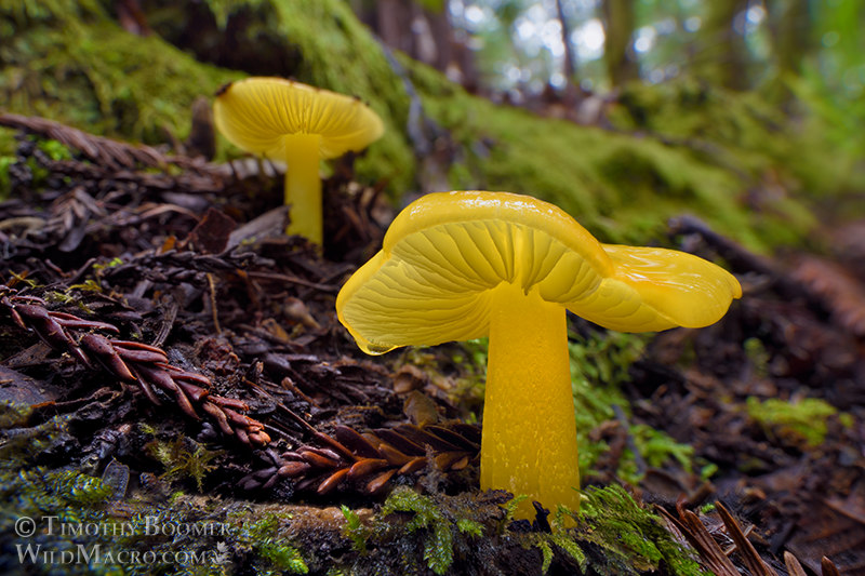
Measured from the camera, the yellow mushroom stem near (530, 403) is 8 centimetres away.
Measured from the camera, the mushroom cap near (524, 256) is 7 centimetres away.
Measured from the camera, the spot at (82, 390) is 7 centimetres away.
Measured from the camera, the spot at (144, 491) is 6 centimetres away.
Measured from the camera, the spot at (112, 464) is 6 centimetres away.
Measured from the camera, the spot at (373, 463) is 7 centimetres away.
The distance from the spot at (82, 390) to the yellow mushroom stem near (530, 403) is 6 centimetres.
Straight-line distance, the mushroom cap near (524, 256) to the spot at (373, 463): 3 centimetres.
